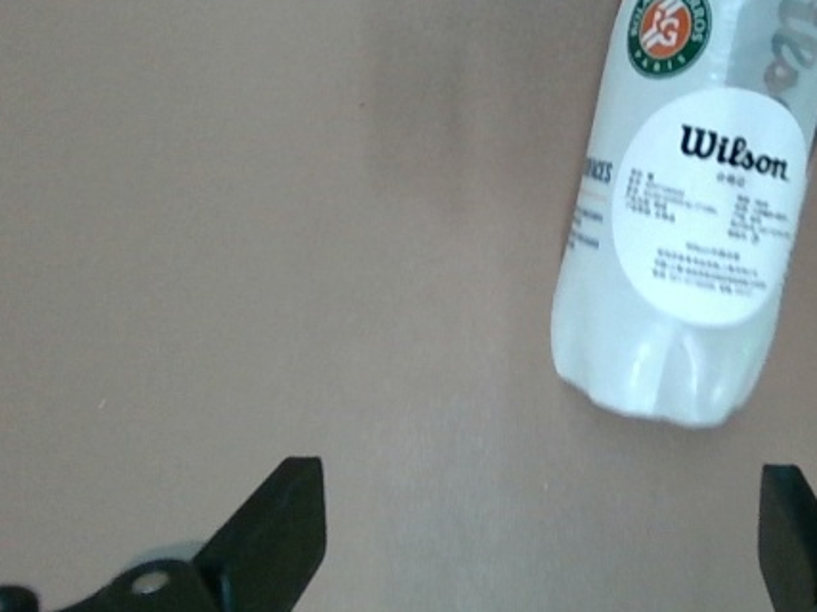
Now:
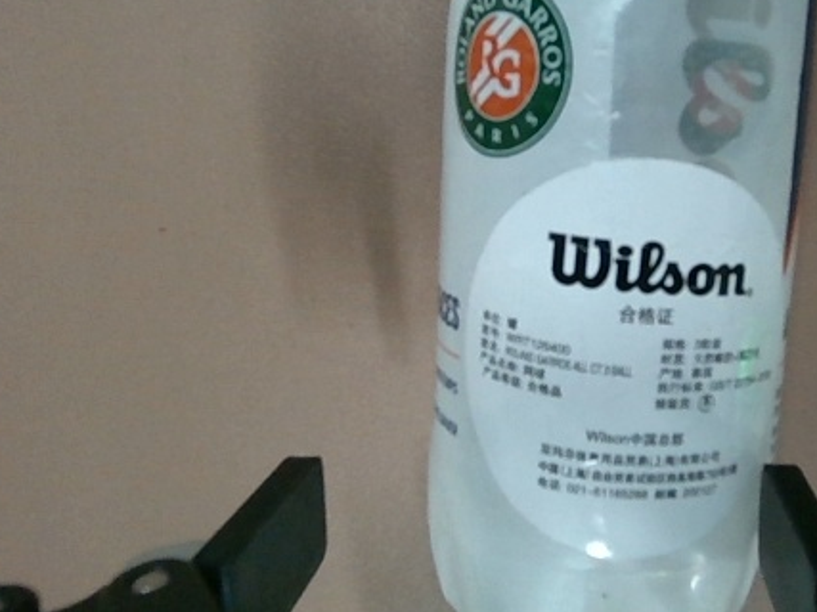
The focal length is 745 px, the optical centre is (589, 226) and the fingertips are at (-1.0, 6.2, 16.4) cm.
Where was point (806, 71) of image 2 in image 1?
out of view
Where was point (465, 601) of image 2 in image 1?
[586, 354]
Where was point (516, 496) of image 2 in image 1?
[636, 280]
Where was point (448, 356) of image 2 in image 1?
[596, 199]
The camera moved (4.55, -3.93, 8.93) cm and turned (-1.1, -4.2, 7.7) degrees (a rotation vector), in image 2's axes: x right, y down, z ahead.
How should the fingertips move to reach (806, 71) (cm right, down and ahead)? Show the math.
Match in image 1: out of view, so can't triangulate
Depth ≈ 14.7 cm
Right of the camera = (x - centre x) * depth / focal length = (806 - 589) * 14.7 / 745 = 4.3 cm
Down from the camera = (y - centre y) * depth / focal length = (71 - 226) * 14.7 / 745 = -3.1 cm
Offset = (right, down, depth) - fingertips = (4.3, -3.1, 14.7) - (-1.0, 6.2, 16.4) = (5.3, -9.3, -1.7) cm
Between the fingers? no
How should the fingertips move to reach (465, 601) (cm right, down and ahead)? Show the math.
Match in image 1: (586, 354)
Lens distortion: small
Corrected for the turn = (586, 354) rotated by (1.1, 4.2, -7.7) degrees = (657, 335)
Shift in y = 335 - 601 = -266 px
Pixels from centre = 335 - 226 = 109 px
Depth = (focal length * move down - pixels from centre * move ahead) / shift = (745 * (-3.93) - 109 * 8.93) / (-266) = (-2927.85 - 973.37) / (-266) = -3901.22 / (-266) = 14.7 cm
Right of the camera = (x - centre x) * depth / focal length = (465 - 589) * 14.7 / 745 = -2.4 cm
Down from the camera = (y - centre y) * depth / focal length = (601 - 226) * 14.7 / 745 = 7.4 cm
Offset = (right, down, depth) - fingertips = (-2.4, 7.4, 14.7) - (-1.0, 6.2, 16.4) = (-1.4, 1.2, -1.7) cm
Between the fingers? maybe
